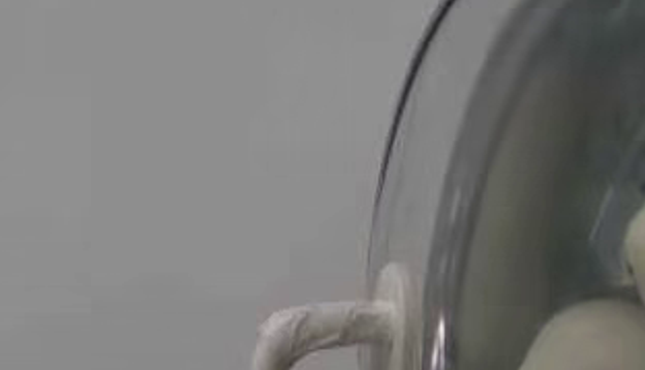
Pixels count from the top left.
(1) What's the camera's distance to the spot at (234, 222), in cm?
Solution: About 49.2 cm
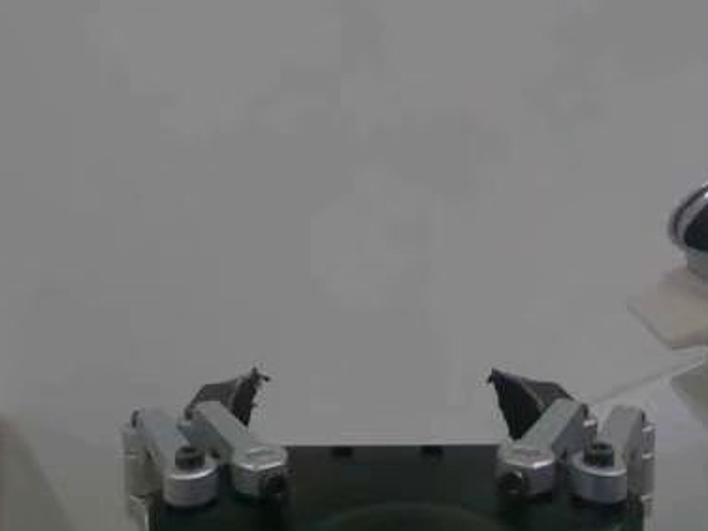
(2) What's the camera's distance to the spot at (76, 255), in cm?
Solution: About 65.6 cm
